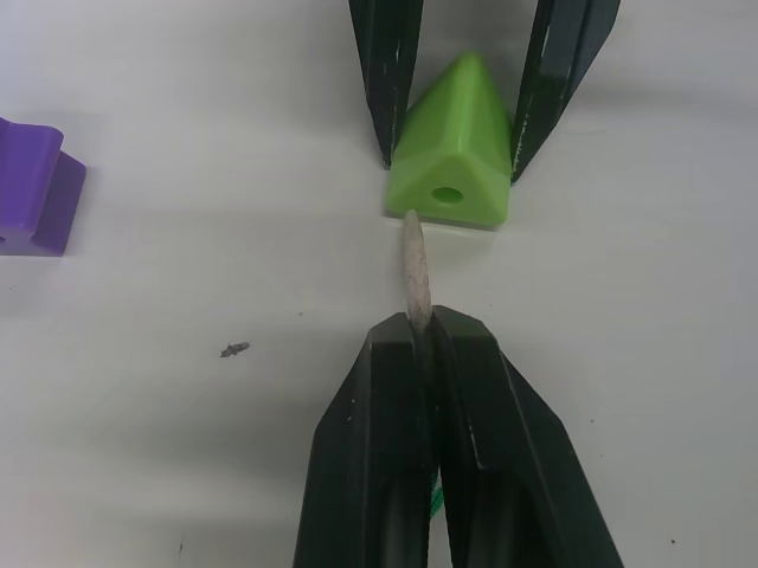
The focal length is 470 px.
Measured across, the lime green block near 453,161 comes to 2.8 centimetres.
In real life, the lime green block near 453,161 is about 4.1 centimetres long.
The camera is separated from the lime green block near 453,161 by 10.2 centimetres.
